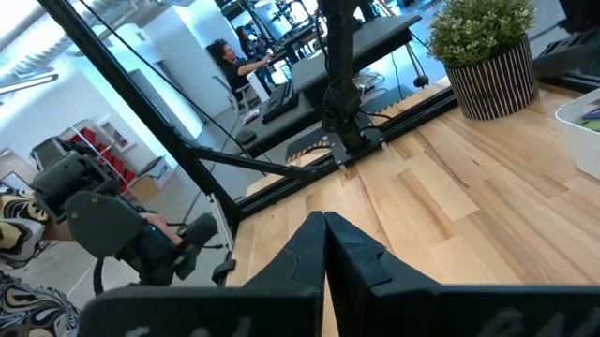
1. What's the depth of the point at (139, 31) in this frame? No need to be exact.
458 cm
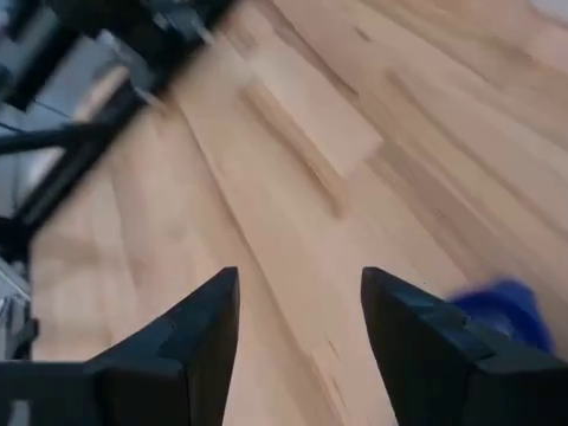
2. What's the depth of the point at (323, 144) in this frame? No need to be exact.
31 cm
